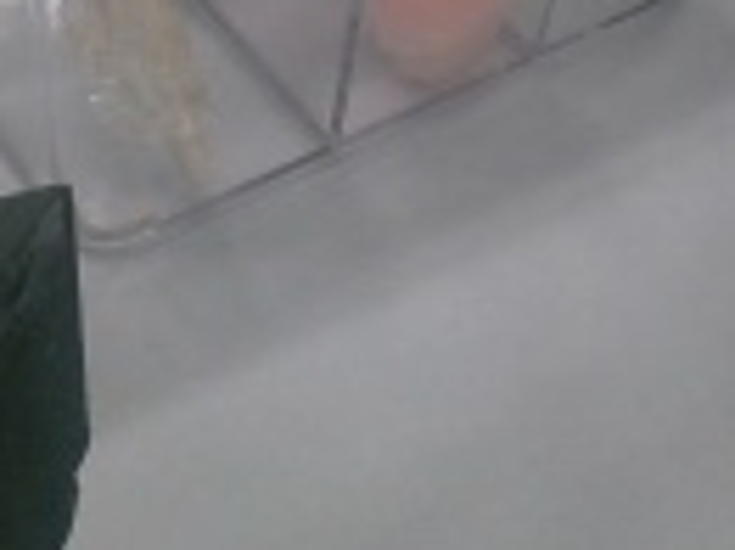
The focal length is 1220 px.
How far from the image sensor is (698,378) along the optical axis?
0.571ft

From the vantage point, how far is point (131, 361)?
0.538ft

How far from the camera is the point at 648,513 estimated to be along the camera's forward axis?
16.0 centimetres

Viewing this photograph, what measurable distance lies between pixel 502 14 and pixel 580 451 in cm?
6.8

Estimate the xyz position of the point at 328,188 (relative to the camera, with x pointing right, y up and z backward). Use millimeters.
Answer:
(-6, 13, -186)

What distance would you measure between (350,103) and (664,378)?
6.0 cm

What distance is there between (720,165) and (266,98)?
78 millimetres

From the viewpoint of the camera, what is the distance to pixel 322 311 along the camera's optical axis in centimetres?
17.3

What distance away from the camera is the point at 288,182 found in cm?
18.5

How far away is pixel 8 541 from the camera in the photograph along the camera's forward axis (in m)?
0.08

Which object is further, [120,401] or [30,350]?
[120,401]

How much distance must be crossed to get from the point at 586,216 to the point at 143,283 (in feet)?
0.23

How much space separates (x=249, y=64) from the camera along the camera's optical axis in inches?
6.43

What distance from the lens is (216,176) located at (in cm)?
17.5

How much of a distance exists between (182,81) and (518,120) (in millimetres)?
65

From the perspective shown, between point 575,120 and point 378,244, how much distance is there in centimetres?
4.4

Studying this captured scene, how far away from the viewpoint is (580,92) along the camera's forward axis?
20.6 cm

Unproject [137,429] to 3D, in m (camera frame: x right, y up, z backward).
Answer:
(-0.030, -0.020, -0.158)

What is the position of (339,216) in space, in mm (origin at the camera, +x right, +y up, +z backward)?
(-4, 9, -183)

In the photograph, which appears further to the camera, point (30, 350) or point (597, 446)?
point (597, 446)
